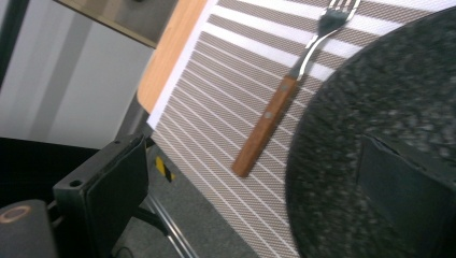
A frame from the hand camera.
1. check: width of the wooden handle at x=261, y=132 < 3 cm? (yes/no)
yes
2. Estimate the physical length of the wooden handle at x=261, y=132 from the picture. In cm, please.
Estimated 9.7 cm.
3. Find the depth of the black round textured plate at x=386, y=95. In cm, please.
Around 14.8 cm.
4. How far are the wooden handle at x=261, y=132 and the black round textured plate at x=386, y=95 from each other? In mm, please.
95 mm
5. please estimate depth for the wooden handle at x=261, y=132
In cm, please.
Its depth is about 20.5 cm.
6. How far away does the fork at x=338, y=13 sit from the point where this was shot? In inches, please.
I'd estimate 7.5 in.
